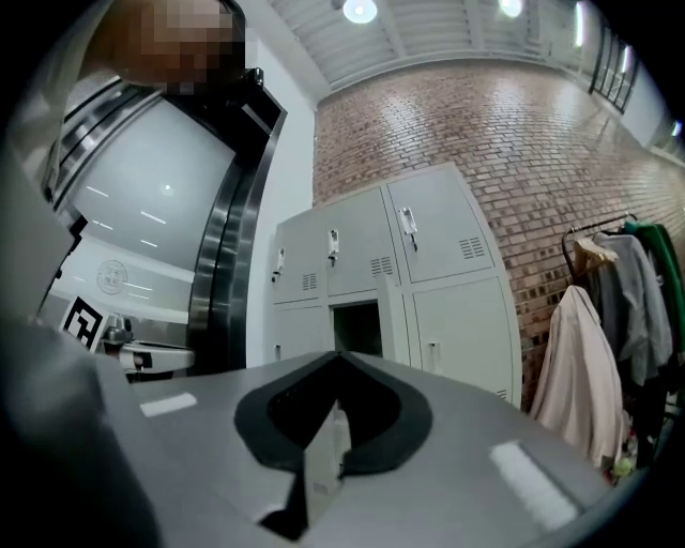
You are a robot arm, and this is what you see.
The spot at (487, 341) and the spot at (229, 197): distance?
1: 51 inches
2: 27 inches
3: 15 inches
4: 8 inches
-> 1: 51 inches
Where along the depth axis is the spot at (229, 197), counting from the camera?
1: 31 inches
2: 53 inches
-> 1: 31 inches
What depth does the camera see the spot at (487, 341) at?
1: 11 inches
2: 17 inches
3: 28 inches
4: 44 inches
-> 1: 11 inches
